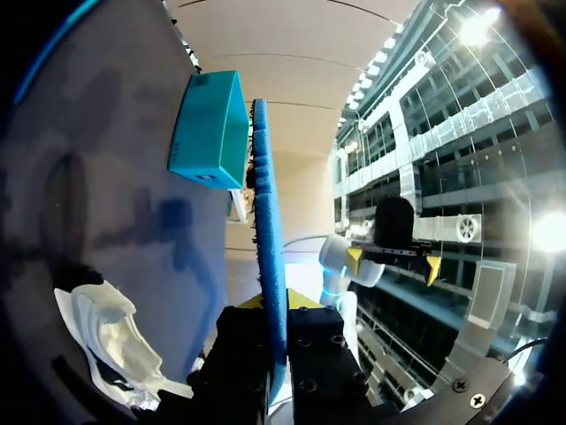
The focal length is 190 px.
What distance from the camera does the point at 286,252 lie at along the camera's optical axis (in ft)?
7.860

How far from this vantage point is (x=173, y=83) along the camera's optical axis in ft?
1.029

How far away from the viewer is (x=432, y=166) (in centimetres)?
333.2

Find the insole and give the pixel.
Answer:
(267, 266)

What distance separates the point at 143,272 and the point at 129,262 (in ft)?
0.174

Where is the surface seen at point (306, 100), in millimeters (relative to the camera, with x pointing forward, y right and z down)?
(2032, 318, -1479)

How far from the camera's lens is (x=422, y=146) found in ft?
10.382

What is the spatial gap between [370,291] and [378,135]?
5328 millimetres

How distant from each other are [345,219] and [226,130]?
653.4 cm

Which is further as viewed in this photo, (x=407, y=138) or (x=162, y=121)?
(x=407, y=138)

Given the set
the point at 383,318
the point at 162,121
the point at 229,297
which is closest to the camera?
the point at 162,121

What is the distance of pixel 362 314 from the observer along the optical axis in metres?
5.622

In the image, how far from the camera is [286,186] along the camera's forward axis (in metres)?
2.590

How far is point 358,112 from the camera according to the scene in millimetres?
5777

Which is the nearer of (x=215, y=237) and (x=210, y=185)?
(x=210, y=185)

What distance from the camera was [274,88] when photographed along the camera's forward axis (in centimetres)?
185.5

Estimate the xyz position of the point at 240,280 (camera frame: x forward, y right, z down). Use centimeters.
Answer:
(222.9, -52.0, 79.6)

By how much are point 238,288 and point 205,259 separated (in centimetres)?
166.9
